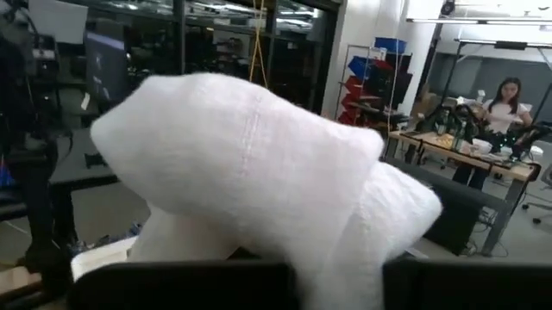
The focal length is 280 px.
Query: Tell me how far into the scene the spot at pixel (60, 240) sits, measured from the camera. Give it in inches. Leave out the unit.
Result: 26.9
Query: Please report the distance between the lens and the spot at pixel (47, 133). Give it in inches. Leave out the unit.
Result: 24.3
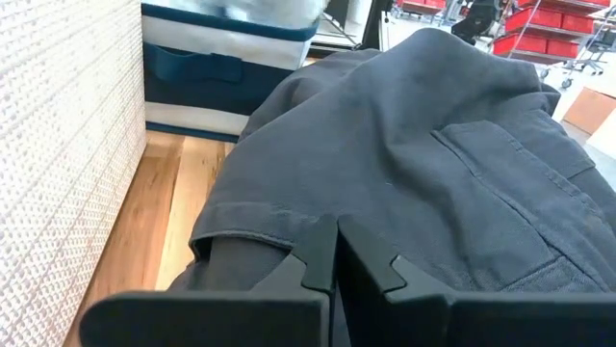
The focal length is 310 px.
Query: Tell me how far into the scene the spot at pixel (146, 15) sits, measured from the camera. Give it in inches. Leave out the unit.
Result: 10.7
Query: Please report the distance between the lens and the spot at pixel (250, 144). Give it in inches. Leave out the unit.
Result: 6.1
